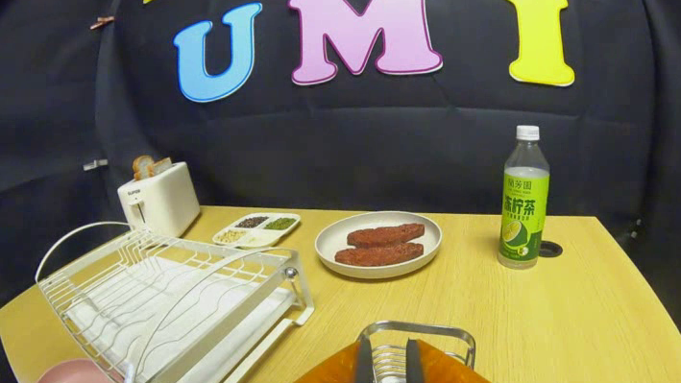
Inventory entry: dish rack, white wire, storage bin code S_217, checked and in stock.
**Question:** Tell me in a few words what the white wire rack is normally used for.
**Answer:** Draining and drying dishes

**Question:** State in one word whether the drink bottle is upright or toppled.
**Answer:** Upright

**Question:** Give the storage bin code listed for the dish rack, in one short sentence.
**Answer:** The dish rack's storage bin code is S_217.

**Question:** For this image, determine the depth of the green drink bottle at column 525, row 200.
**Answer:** 342 mm from the camera.

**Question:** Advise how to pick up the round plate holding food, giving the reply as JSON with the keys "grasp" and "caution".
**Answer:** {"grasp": "hold it by the rim", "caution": "keep it level so the food doesn't slide off"}

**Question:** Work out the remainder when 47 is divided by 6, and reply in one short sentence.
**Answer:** The remainder is 5.

